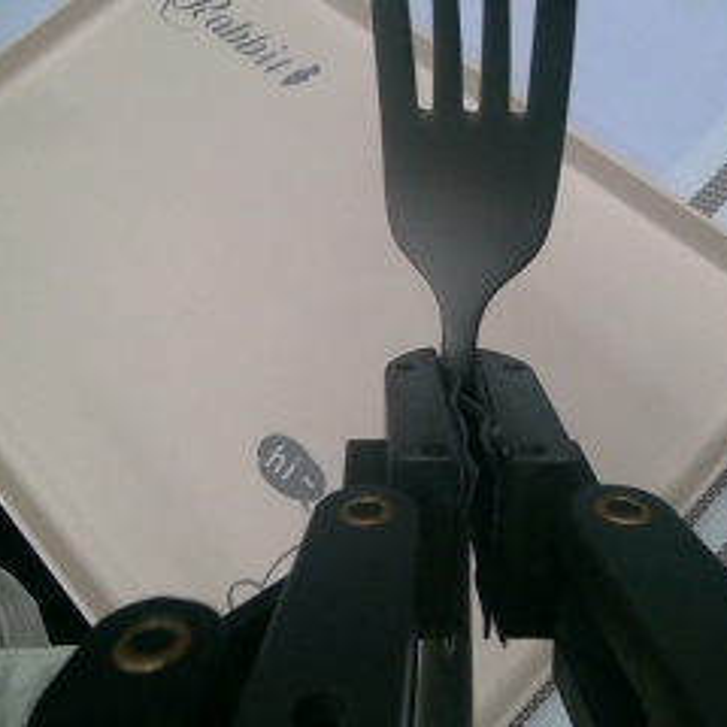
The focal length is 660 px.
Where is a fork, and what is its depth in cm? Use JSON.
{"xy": [471, 159], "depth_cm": 9.4}
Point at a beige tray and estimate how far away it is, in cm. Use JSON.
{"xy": [104, 246], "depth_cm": 29.8}
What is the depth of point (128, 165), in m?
0.31
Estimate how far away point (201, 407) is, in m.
0.27
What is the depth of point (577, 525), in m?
0.07
